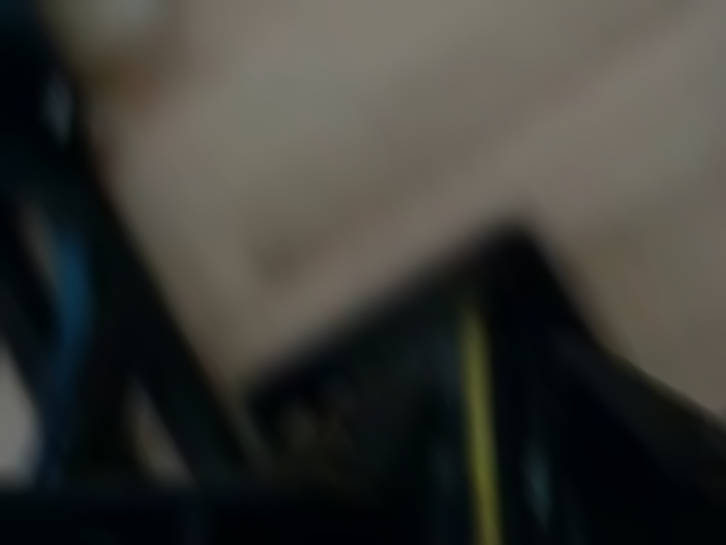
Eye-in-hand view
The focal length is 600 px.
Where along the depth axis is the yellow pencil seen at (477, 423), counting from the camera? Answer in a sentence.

The camera is separated from the yellow pencil seen at (477, 423) by 22.5 cm.

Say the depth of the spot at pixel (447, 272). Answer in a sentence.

In this image, the depth of the spot at pixel (447, 272) is roughly 23.0 cm.

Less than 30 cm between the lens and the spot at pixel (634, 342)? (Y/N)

Y

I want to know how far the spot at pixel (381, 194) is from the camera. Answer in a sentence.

Seen from the camera, the spot at pixel (381, 194) lies at a depth of 24.0 cm.

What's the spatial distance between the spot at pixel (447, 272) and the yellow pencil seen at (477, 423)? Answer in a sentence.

The direct distance between the spot at pixel (447, 272) and the yellow pencil seen at (477, 423) works out to 5.9 cm.

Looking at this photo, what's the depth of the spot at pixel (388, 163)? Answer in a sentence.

The spot at pixel (388, 163) lies at roughly 23.8 cm from the camera.

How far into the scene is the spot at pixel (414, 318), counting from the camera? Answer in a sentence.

In camera coordinates, the spot at pixel (414, 318) has a depth of 23.4 cm.

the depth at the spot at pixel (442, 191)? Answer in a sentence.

In this image, the depth of the spot at pixel (442, 191) is roughly 23.0 cm.

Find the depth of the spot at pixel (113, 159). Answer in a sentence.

From the look of it, the spot at pixel (113, 159) is 28.7 cm from the camera.

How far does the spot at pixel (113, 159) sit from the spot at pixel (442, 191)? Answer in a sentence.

Going straight from the spot at pixel (442, 191) to the spot at pixel (113, 159) covers 15.5 cm.

